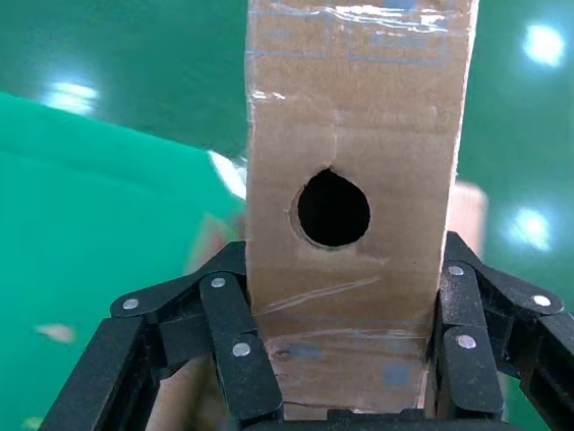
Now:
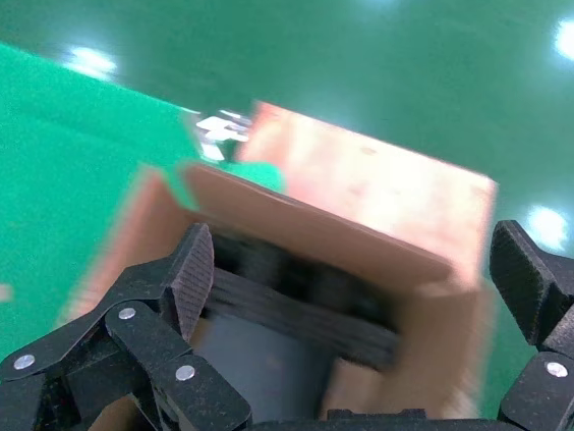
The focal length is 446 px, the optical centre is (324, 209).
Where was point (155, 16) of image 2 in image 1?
[165, 50]
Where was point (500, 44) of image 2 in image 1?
[483, 61]
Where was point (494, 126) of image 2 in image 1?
[483, 137]
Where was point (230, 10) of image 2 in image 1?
[236, 41]
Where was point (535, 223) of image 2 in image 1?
[525, 222]
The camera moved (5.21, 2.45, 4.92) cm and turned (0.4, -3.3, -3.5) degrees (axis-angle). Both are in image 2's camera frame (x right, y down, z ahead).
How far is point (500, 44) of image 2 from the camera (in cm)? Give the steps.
Same point in image 1: (483, 61)
Lens distortion: small
Without the rotation = (483, 61) rotated by (-0.4, 3.3, 3.5) degrees = (521, 72)
Parallax in y = 72 − 44 = 28 px
Pixels from centre = 72 − 209 = -137 px
Depth = (focal length × move down − pixels from centre × move ahead) ÷ parallax = (446 × 2.45 − (-137) × 4.92) ÷ 28 = (1092.7 − (-674.04)) ÷ 28 = 1766.74 ÷ 28 = 63.1 cm
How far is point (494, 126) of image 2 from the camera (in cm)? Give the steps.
Same point in image 1: (483, 137)
Lens distortion: small
Without the rotation = (483, 137) rotated by (-0.4, 3.3, 3.5) degrees = (517, 149)
Parallax in x = 517 − 494 = 23 px
Pixels from centre = 517 − 324 = 193 px
Depth = (focal length × move right − pixels from centre × move ahead) ÷ parallax = (446 × 5.21 − 193 × 4.92) ÷ 23 = (2323.66 − 949.56) ÷ 23 = 1374.1 ÷ 23 = 59.7 cm
